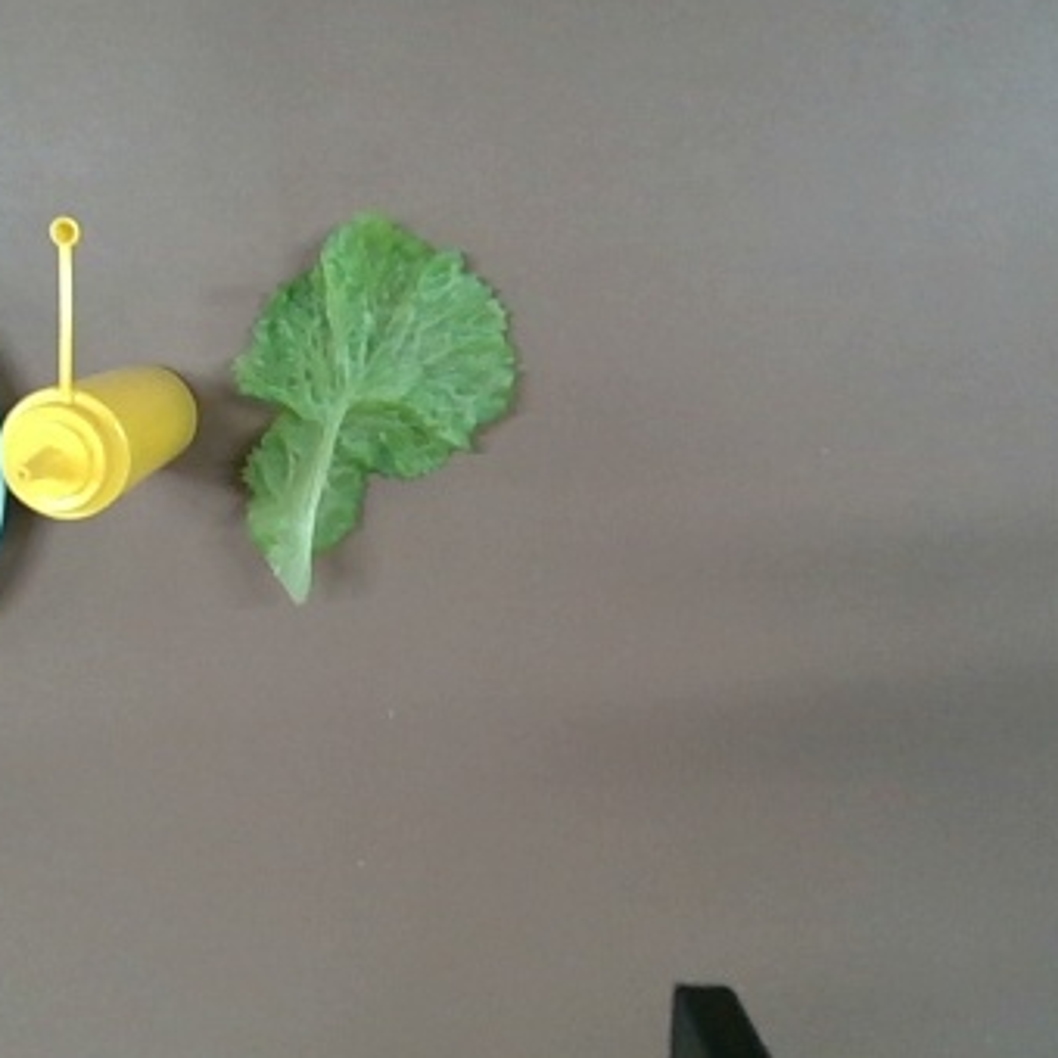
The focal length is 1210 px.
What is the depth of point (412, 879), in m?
0.622
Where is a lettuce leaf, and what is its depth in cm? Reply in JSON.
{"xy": [384, 359], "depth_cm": 54.4}
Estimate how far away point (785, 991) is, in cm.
63.3
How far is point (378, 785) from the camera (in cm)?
61.1
